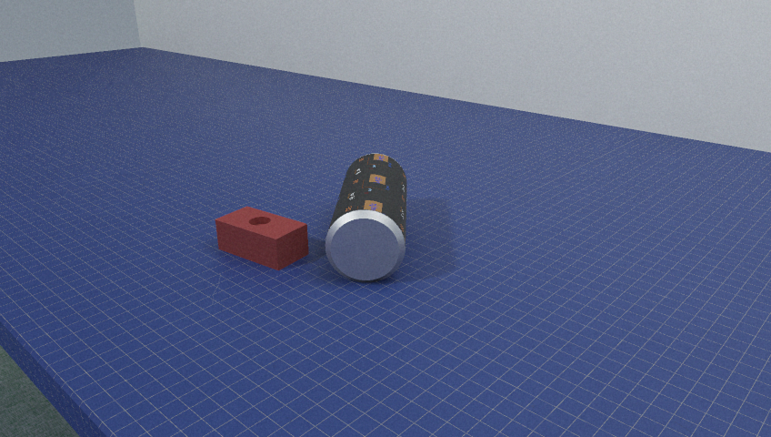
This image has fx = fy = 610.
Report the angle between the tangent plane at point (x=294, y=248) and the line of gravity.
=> 0 degrees
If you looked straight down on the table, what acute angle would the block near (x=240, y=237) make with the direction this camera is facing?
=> 55 degrees
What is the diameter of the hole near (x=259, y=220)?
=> 1.6 centimetres
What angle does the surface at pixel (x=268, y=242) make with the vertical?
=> 1 degree
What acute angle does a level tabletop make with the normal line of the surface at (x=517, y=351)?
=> 90 degrees
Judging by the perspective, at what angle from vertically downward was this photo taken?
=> 67 degrees
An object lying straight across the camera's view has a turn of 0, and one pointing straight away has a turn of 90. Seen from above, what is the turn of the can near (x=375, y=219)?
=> 88 degrees
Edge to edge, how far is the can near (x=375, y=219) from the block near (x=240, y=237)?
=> 1.9 centimetres
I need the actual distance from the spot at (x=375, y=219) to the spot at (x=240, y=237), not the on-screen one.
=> 11.3 centimetres
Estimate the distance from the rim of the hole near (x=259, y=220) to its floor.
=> 0.6 centimetres
